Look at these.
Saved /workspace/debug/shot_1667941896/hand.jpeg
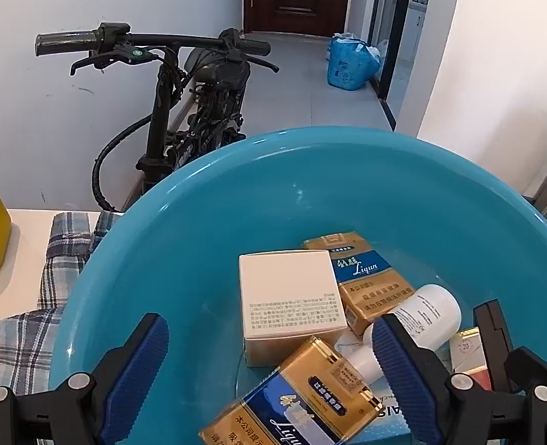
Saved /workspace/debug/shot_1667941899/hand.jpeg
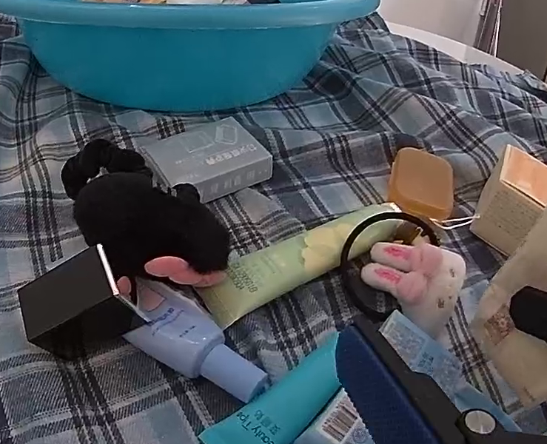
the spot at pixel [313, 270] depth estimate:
21 cm
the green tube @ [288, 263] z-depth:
21 cm
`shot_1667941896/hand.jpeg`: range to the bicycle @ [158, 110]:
55 cm
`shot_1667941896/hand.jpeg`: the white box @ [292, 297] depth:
18 cm
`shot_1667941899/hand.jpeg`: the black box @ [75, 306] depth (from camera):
15 cm
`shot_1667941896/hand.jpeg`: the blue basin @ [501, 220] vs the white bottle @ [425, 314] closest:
the white bottle
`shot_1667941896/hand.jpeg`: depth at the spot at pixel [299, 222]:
25 cm
